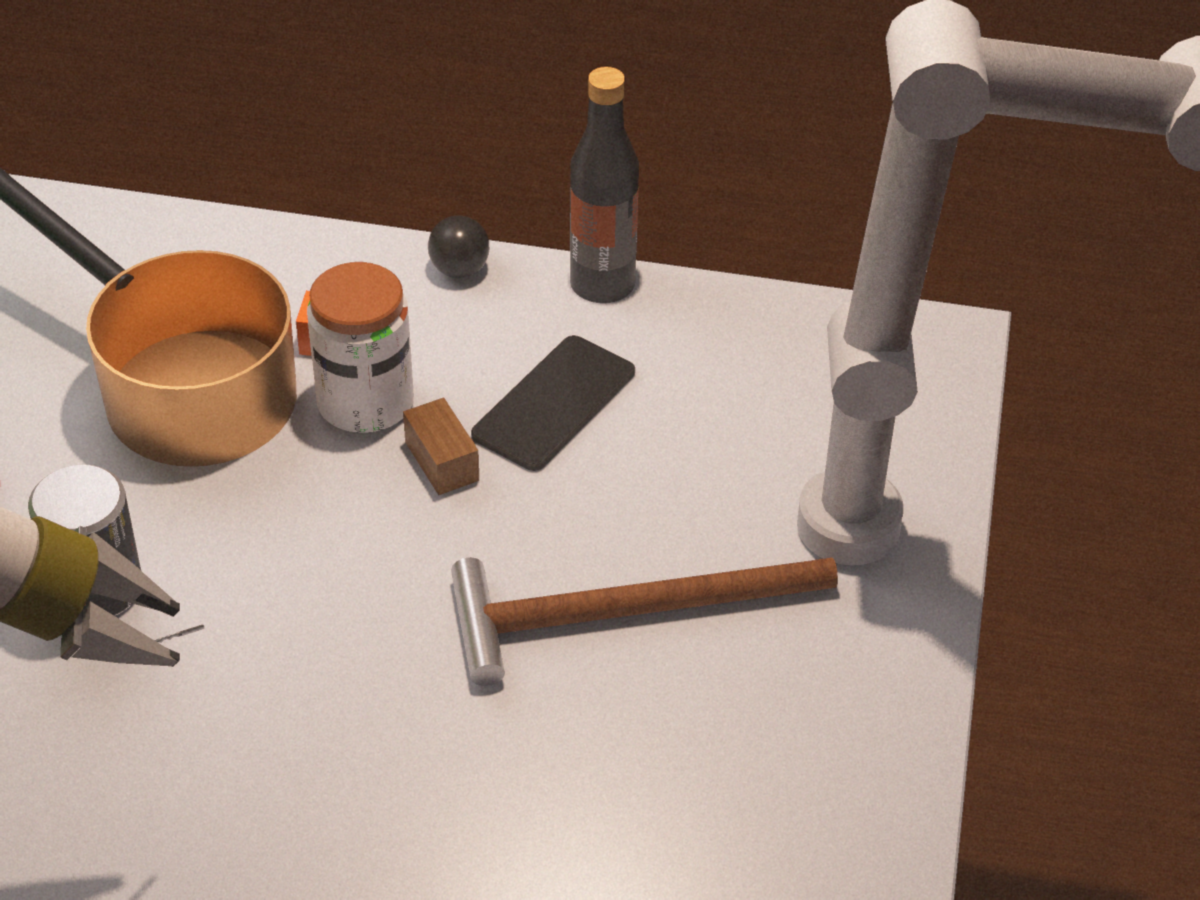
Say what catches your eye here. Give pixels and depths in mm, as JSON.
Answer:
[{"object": "ball", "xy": [458, 246], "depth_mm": 2055}, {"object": "bottle", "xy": [604, 197], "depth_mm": 1984}]

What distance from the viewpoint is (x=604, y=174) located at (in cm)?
197.0

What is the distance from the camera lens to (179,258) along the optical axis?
197.5 cm

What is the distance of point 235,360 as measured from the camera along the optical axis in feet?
6.602

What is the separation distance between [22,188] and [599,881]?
81.3cm

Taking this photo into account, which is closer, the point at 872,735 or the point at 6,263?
the point at 872,735

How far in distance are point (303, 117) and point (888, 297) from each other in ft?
7.342

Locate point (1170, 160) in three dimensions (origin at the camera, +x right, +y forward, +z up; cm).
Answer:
(92.4, 370.4, 46.9)

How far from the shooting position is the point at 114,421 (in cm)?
193.4

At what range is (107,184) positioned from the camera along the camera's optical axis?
362.8 cm

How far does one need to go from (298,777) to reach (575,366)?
0.479 metres

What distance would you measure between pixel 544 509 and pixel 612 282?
0.261m

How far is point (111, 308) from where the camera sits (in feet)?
6.422

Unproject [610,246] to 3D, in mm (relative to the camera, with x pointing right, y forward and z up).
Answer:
(9, 2026, 180)

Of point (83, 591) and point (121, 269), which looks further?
point (121, 269)

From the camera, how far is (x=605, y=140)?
1956mm

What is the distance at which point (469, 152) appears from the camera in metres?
3.694
